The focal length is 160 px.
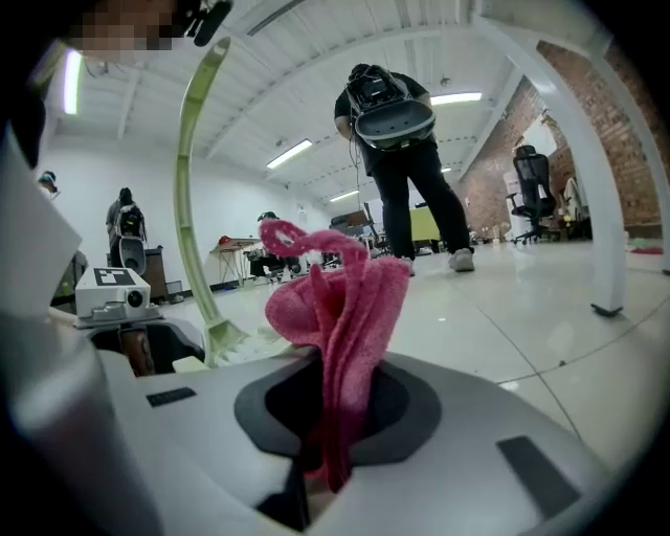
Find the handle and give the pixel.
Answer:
[186, 168]

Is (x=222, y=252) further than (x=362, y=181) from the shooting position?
No

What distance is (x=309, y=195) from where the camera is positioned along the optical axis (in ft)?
18.72

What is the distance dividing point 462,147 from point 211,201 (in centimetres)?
669.6

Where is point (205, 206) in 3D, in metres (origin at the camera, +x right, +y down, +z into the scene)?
(-2.631, -1.200, 2.439)

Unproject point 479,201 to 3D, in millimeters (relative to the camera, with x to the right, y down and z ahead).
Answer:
(4284, -2009, 3617)

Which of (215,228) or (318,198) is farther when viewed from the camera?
(318,198)

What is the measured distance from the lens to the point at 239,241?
2227mm

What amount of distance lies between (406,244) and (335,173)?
486.3cm

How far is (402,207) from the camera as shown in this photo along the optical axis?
2.642ft

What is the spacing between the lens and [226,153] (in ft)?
8.51

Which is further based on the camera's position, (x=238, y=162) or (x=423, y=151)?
(x=238, y=162)

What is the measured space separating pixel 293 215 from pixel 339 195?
2.46m

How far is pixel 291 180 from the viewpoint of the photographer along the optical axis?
4608 millimetres

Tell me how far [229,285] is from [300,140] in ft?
11.44

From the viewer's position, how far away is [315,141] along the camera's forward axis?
10.039 ft

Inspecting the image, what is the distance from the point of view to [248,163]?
3.23 meters

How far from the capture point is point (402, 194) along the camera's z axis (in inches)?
31.55

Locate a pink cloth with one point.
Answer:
(340, 308)
